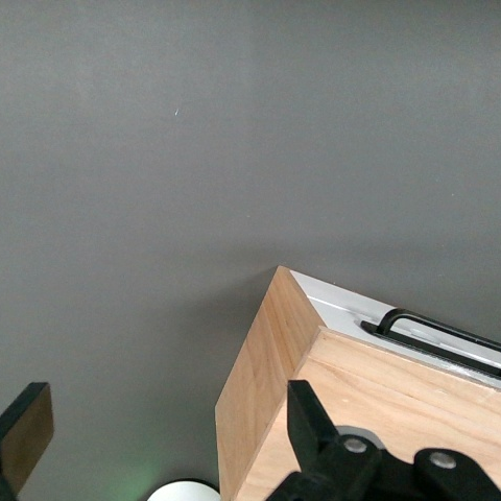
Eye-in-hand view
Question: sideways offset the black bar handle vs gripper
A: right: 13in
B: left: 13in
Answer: A

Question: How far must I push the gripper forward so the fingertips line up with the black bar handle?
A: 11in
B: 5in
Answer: A

